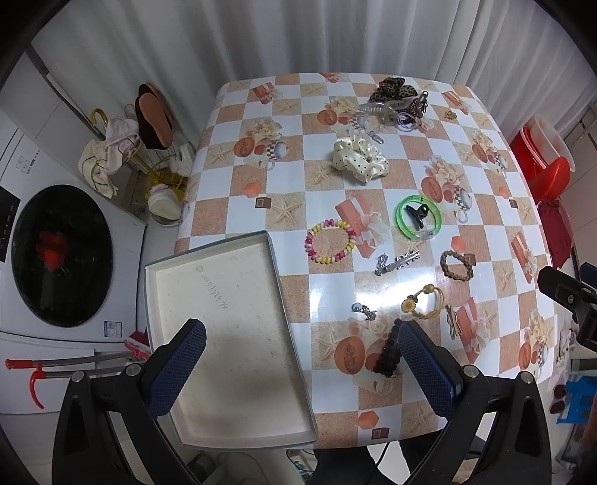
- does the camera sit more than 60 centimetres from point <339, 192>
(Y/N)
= N
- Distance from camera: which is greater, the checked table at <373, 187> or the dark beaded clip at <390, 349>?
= checked table
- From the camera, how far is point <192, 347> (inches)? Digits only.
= 3.7
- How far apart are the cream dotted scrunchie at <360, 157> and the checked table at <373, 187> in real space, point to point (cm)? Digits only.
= 5.9
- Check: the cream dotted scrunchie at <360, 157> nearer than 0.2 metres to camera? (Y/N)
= N
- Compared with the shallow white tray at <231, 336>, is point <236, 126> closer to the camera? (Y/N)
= N
